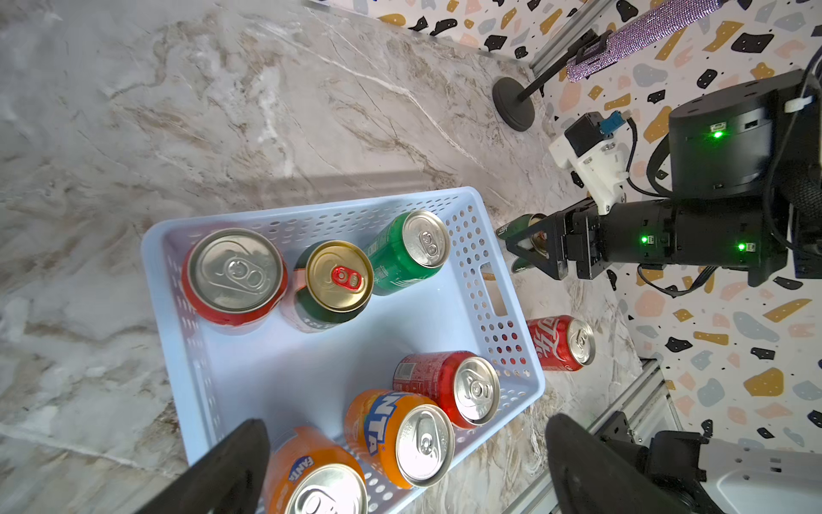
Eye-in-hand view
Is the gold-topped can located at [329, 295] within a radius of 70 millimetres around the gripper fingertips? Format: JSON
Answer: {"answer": false}
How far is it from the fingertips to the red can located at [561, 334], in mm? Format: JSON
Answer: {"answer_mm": 315}
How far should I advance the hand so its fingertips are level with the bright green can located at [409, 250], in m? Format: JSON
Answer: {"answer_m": 0.175}
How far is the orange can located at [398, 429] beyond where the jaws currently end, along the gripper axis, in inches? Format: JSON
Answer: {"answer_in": 3.1}
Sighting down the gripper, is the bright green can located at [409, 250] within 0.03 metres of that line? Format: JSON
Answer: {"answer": true}
